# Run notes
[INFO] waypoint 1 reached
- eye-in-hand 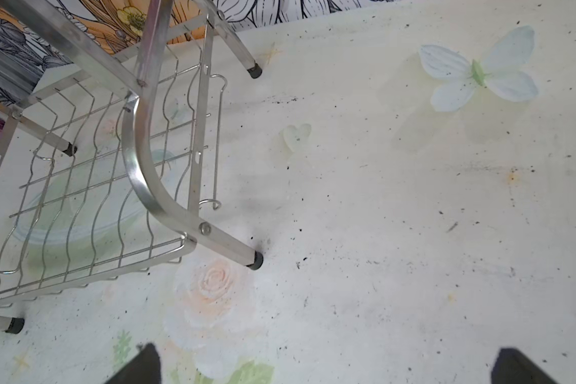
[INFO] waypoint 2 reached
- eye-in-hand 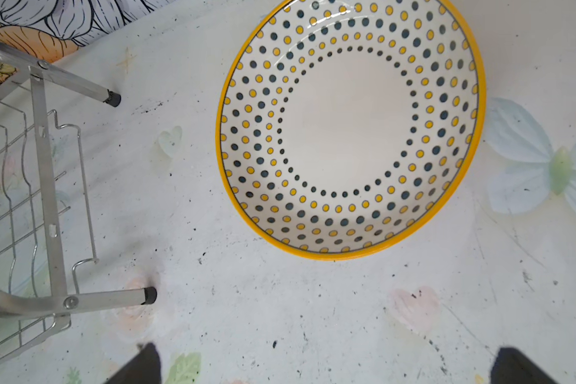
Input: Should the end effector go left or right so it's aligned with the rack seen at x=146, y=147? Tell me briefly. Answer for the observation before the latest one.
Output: Left.
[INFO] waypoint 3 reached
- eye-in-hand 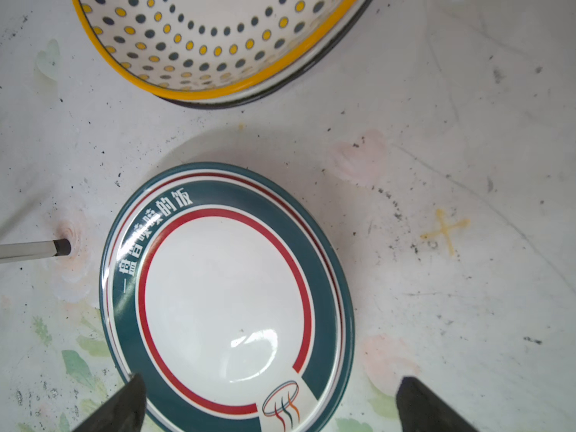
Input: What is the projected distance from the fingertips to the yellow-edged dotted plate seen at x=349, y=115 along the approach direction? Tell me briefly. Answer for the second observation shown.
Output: 0.202 meters ahead.
